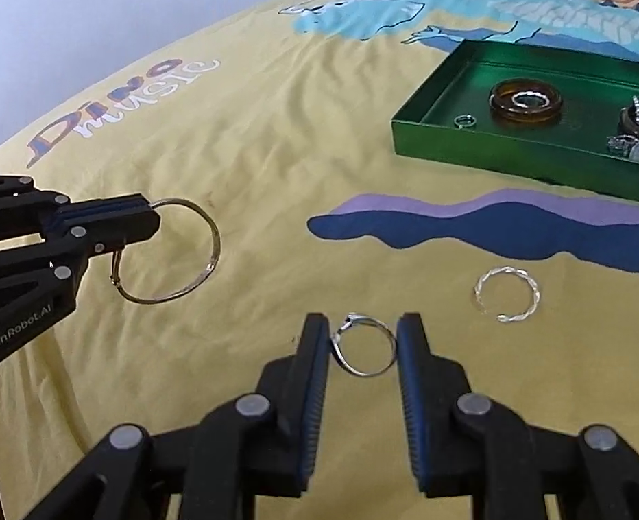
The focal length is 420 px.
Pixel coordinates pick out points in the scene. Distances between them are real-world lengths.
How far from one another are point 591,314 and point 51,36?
188.1 centimetres

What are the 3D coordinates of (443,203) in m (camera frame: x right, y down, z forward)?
(0.089, -0.040, 0.292)

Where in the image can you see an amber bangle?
[528,103]

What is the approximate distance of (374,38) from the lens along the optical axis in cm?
58.2

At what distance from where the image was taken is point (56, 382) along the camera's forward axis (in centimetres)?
26.8

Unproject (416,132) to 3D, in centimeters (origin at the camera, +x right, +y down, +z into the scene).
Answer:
(7.8, -10.4, 32.5)

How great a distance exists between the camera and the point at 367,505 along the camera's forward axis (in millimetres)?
173

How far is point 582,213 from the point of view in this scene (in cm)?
24.8

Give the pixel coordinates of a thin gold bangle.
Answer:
(178, 256)

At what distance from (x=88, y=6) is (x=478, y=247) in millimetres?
1835

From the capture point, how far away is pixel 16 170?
0.57 meters

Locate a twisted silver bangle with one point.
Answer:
(507,293)

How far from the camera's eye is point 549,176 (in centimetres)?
27.9

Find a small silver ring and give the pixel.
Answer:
(367,346)

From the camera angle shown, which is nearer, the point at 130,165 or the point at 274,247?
the point at 274,247

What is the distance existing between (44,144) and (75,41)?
113.3 cm

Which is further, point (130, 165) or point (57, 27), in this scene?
point (57, 27)

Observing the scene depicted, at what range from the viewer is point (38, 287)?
0.13 metres

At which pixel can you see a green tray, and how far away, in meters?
(562, 173), 0.271 meters

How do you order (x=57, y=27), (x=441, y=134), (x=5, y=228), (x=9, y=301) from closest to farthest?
(x=9, y=301) → (x=5, y=228) → (x=441, y=134) → (x=57, y=27)

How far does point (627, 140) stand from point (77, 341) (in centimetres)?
48.7

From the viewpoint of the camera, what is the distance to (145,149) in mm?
478
